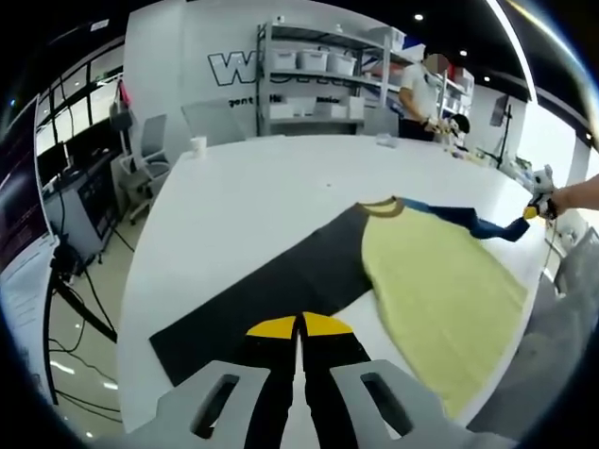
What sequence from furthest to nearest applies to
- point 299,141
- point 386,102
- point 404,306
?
point 386,102, point 299,141, point 404,306

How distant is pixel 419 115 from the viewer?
1.17m

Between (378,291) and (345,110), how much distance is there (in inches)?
96.86

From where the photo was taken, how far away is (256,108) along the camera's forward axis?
220.6 cm

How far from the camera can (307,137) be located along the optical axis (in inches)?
38.94

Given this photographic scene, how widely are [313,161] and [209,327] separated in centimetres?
60.3

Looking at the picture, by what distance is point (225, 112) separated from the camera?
1.09 m

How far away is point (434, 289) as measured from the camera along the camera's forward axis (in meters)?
0.26

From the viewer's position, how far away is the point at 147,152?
4.920 feet

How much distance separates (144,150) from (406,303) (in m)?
2.35

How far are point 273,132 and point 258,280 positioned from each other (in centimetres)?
246.2

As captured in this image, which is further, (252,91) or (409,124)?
(252,91)

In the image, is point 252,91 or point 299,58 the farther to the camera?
point 252,91

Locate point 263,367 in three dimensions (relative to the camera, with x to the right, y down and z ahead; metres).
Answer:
(-0.013, 0.050, 0.057)

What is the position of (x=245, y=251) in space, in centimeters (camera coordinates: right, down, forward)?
(-9.1, 4.5, 32.6)

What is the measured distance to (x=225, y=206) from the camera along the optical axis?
43.8 cm

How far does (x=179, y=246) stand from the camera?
328 millimetres

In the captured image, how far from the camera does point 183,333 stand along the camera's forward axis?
199 mm

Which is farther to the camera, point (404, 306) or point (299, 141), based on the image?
point (299, 141)

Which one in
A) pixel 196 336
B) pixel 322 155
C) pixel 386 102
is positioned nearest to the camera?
pixel 196 336

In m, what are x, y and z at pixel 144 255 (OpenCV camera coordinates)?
(-0.302, 0.060, 0.301)

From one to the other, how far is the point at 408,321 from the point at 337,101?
3.04 meters

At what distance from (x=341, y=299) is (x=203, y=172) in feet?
1.93
